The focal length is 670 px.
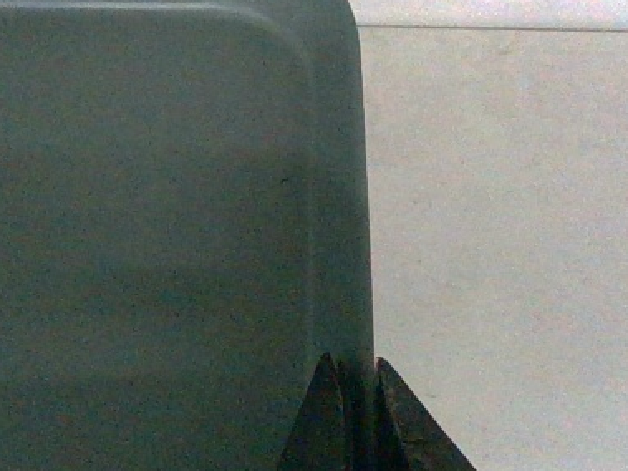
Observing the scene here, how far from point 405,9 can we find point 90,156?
0.211 meters

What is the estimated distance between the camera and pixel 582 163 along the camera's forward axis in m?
0.268

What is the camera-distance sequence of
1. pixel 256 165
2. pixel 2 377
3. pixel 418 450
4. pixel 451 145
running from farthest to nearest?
pixel 451 145 → pixel 256 165 → pixel 2 377 → pixel 418 450

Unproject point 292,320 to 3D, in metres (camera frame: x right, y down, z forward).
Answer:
(-0.004, 0.015, 0.118)

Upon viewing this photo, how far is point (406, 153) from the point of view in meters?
0.269

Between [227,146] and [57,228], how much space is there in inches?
1.51

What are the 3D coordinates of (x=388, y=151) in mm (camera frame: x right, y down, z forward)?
(30, -34, 268)

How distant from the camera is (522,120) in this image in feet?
0.920

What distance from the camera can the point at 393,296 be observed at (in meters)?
0.230

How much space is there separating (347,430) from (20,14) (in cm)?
12.9

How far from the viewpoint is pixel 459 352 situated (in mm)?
219

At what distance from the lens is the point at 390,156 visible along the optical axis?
267mm

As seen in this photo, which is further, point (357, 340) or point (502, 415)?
point (502, 415)

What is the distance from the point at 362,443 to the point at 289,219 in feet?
0.172

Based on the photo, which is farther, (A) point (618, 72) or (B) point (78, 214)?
(A) point (618, 72)

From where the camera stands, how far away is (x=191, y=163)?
0.137 metres

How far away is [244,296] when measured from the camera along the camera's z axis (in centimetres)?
12.0

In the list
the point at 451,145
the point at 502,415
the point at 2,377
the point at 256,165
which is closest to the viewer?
the point at 2,377

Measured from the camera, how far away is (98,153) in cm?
13.6

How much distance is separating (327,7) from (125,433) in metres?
0.091

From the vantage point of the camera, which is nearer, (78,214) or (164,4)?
(78,214)

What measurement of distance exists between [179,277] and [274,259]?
0.018 metres

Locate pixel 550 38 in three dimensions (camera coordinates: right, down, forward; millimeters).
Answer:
(110, -91, 309)
